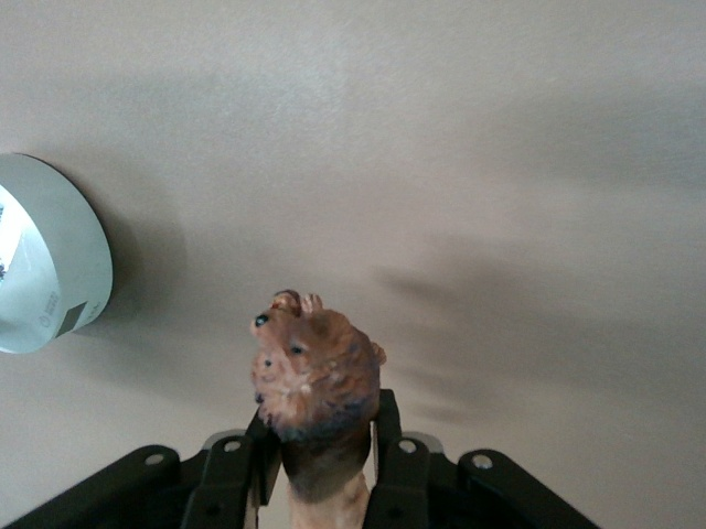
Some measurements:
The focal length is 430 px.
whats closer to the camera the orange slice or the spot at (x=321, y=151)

I'd need a view that shows the orange slice, and this one doesn't.

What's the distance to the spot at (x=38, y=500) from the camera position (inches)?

It's about 14.8 inches away.

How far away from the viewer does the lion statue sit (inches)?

About 4.0 inches from the camera.

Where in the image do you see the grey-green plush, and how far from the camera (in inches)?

I can't see the grey-green plush here.

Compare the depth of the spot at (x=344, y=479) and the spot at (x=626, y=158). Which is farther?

The farther one is the spot at (x=626, y=158).

